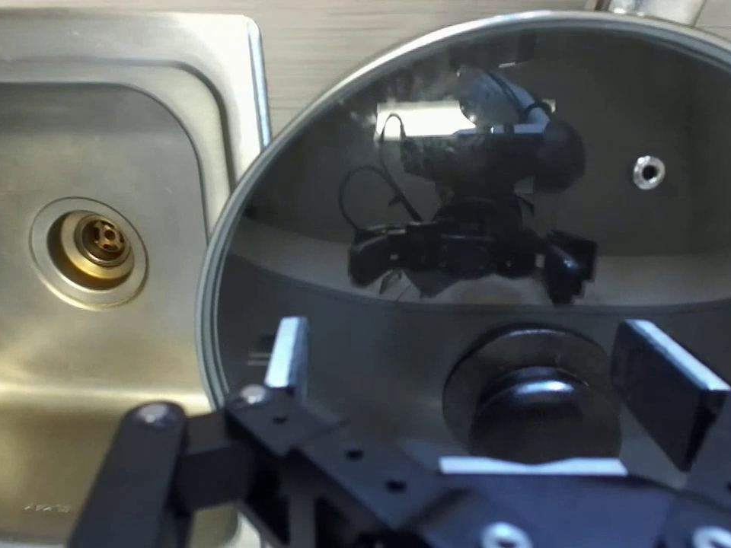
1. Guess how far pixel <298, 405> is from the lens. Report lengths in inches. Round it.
That's 4 inches.
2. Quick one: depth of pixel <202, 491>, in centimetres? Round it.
Maybe 11 centimetres.
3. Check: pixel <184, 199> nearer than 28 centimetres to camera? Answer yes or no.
no
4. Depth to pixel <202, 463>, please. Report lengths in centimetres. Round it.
11 centimetres, roughly.
